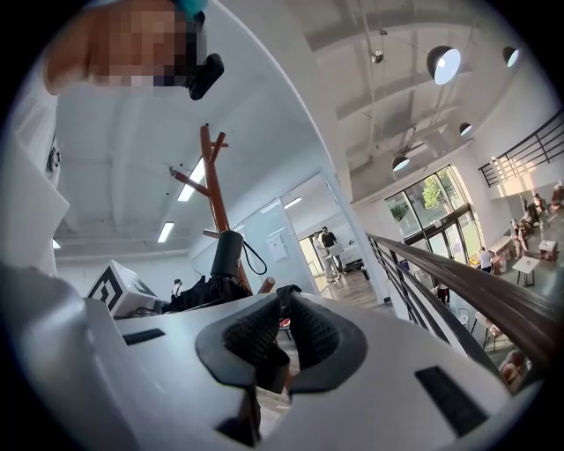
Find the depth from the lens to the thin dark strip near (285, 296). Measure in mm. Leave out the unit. 1845
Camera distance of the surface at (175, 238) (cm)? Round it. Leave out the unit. 420
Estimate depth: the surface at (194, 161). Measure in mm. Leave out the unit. 2338
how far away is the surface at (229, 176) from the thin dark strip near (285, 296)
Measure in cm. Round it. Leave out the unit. 287
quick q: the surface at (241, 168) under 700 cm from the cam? yes
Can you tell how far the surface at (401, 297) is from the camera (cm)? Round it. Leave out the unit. 125
